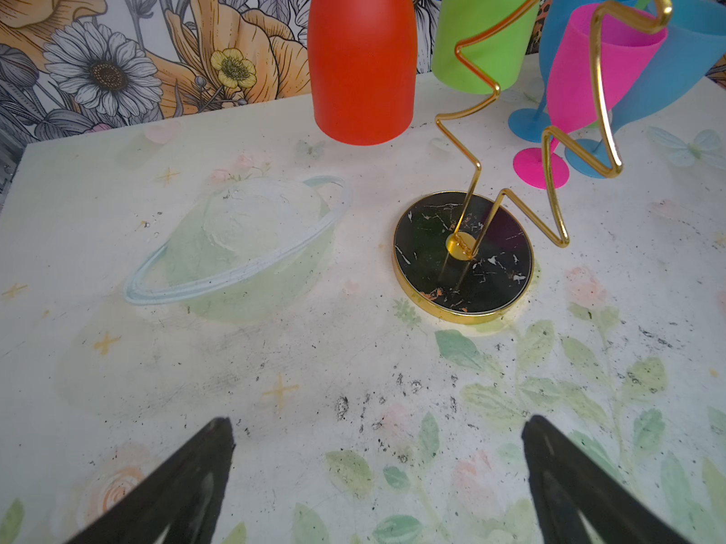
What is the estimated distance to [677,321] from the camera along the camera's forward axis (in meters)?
0.303

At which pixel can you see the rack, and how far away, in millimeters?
(463, 263), 323 millimeters

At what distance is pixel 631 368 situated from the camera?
0.285 m

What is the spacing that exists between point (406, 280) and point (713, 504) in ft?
0.979

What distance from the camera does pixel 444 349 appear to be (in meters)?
0.302

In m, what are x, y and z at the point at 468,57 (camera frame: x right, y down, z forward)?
(0.085, -0.161, 0.236)

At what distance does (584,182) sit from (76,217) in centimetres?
66.0

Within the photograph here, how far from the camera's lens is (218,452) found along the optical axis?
90 millimetres

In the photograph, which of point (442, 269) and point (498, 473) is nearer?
point (498, 473)

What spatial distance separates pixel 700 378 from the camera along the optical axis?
0.278 m

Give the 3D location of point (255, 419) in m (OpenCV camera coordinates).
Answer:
(-0.095, 0.122, 0.282)

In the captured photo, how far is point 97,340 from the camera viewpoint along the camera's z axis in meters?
0.324

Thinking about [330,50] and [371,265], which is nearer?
[330,50]

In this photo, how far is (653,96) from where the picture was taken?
308 millimetres

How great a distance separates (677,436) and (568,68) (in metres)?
0.334

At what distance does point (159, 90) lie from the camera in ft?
1.568

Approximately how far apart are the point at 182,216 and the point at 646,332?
53.8 centimetres

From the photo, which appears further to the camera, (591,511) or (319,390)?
(319,390)
